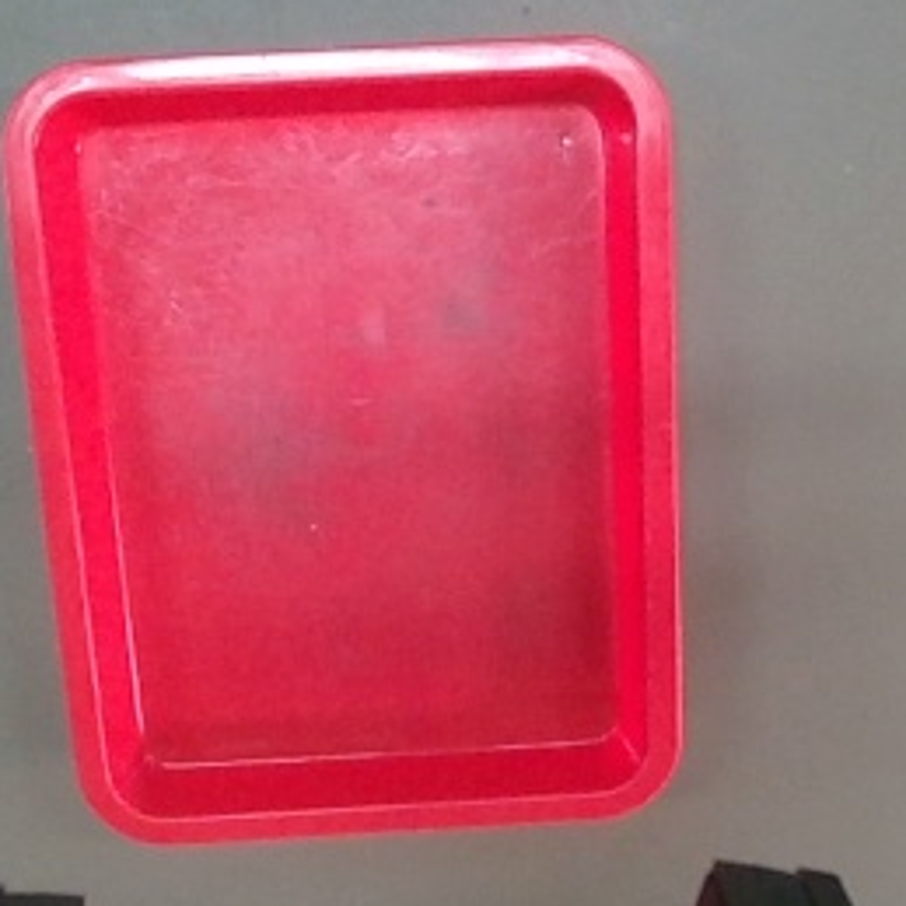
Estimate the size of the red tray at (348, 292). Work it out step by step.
Real size ≈ 32.9 cm
Edges: (332, 54), (371, 829)
Size in pixels = √((371 − 332)² + (829 − 54)²) = 776 px
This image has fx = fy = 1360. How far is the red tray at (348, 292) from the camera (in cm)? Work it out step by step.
Depth = focal length × real size / size in pixels = 1360 × 32.9 / 776 = 57.7 cm
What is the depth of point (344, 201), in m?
0.56
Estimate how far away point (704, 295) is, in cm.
57.8
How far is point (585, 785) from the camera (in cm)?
60.4
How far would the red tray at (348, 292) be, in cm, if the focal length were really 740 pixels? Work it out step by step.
Depth = focal length × real size / size in pixels = 740 × 32.9 / 776 = 31.4 cm
